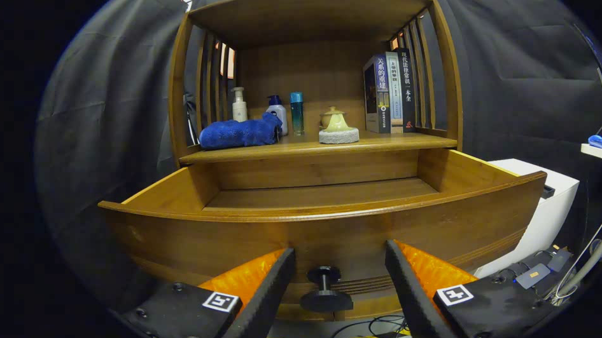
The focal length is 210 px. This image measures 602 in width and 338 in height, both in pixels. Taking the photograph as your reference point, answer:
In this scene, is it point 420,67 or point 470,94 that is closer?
point 420,67

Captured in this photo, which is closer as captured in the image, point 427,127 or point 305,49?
point 427,127

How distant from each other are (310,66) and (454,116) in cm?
51.6

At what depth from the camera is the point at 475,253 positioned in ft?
0.446

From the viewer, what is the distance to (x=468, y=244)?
133mm

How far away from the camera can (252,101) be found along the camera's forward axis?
0.677 m

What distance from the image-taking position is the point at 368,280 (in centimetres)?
14.8

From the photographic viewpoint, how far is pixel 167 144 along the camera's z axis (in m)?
0.986

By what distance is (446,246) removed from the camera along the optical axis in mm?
134

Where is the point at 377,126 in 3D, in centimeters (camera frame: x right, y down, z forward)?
(20.1, -13.2, 51.1)

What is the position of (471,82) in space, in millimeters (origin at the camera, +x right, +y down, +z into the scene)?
(923, -553, 731)

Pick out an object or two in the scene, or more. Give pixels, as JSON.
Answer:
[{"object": "matt dark plastic knob", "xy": [324, 290]}]

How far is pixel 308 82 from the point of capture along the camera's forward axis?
2.102 ft

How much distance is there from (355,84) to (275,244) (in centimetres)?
65.5

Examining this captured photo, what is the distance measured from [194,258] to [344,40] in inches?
30.55

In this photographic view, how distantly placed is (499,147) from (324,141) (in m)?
1.189

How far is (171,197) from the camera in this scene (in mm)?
300

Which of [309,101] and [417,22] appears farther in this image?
[309,101]
